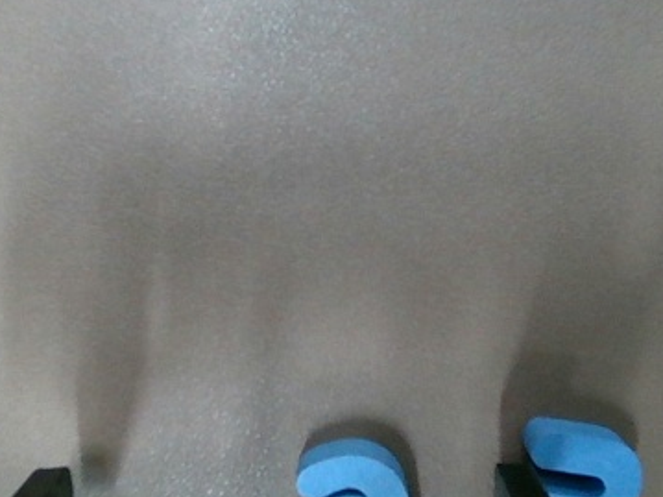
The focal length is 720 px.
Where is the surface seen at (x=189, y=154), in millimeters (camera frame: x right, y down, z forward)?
(-30, -20, 150)

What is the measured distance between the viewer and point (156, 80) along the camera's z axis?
0.147 meters

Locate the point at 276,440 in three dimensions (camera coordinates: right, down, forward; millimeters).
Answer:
(-12, 43, 161)

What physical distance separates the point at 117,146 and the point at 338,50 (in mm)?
51

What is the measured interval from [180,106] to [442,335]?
7.4 centimetres

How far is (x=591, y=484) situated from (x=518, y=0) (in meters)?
0.104

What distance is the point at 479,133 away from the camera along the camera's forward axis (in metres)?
0.148

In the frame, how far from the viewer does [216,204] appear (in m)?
0.152

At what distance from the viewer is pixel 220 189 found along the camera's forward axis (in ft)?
0.496

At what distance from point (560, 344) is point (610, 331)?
11mm

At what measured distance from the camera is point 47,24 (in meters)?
0.146

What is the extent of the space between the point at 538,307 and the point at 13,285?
4.47 inches

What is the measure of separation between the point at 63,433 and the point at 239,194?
0.220 feet

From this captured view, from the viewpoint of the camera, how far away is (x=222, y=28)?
0.145m

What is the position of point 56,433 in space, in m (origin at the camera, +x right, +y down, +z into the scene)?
(-0.062, 0.041, 0.162)

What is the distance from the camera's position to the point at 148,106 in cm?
14.8

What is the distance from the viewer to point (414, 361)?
0.157 meters

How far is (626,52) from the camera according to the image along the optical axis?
14.4 cm
